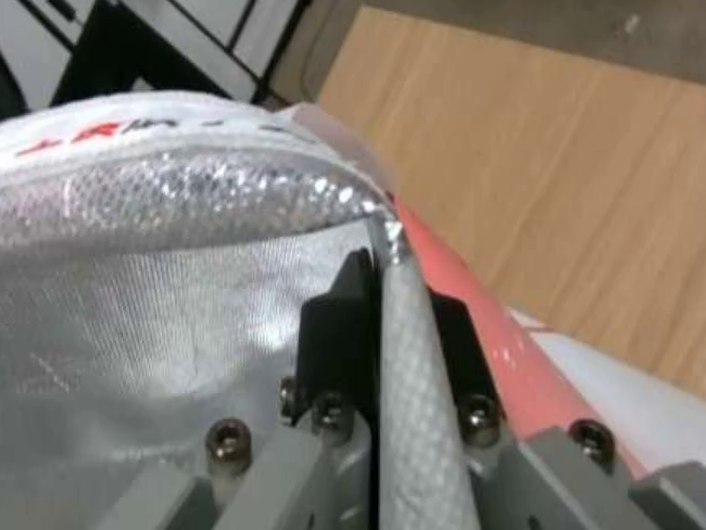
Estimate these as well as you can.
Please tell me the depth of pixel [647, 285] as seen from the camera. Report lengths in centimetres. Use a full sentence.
Looking through the camera, pixel [647, 285] is about 28.2 centimetres away.
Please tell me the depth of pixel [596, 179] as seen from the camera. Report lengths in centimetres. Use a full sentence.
Looking through the camera, pixel [596, 179] is about 32.5 centimetres away.
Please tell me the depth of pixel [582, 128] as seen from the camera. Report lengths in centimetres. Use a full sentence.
Looking through the camera, pixel [582, 128] is about 34.3 centimetres away.
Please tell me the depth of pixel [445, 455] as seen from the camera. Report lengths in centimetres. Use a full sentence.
Looking through the camera, pixel [445, 455] is about 8.8 centimetres away.
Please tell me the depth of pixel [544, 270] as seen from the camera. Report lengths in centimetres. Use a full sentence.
Looking through the camera, pixel [544, 270] is about 33.1 centimetres away.
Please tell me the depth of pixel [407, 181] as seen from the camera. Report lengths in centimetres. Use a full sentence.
Looking through the camera, pixel [407, 181] is about 45.9 centimetres away.
